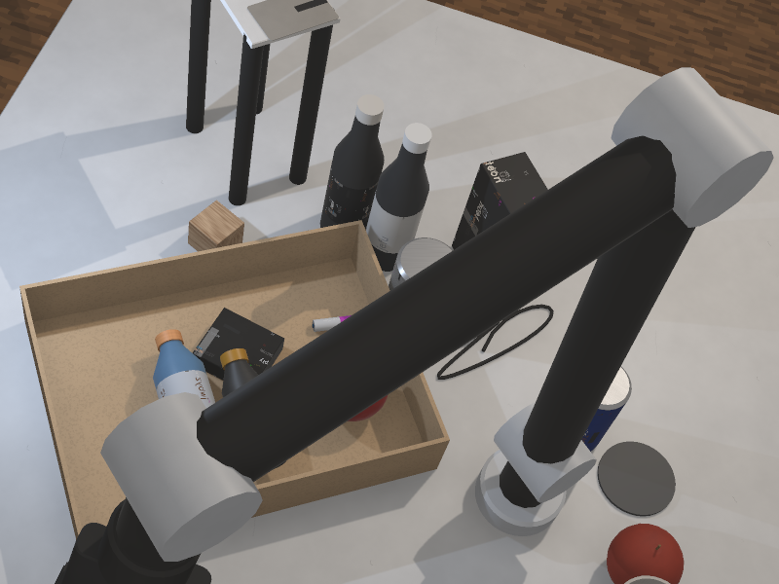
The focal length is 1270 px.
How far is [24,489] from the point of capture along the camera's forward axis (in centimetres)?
134.3

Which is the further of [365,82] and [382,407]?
[365,82]

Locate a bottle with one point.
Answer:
(355, 167)

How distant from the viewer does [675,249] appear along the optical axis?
93.4 cm

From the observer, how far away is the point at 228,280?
1516mm

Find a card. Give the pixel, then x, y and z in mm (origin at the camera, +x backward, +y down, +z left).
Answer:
(290, 16), at (-1365, -297, 106)

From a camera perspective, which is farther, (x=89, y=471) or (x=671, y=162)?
(x=89, y=471)

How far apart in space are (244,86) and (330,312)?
293 mm

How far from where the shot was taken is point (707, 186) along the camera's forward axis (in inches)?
32.47

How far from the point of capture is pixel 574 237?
2.723ft

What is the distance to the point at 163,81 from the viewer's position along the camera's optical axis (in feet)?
5.497

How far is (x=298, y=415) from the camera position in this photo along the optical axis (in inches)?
31.78

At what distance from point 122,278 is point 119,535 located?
0.618 metres

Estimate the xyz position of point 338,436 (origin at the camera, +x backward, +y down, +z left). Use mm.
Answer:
(-1432, 163, 58)

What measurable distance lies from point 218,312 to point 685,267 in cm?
60.9

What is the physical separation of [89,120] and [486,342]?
58.1 centimetres

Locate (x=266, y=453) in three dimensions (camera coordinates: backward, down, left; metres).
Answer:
(-0.808, 0.103, 0.079)

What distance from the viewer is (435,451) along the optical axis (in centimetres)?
138.5

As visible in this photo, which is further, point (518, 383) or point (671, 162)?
point (518, 383)
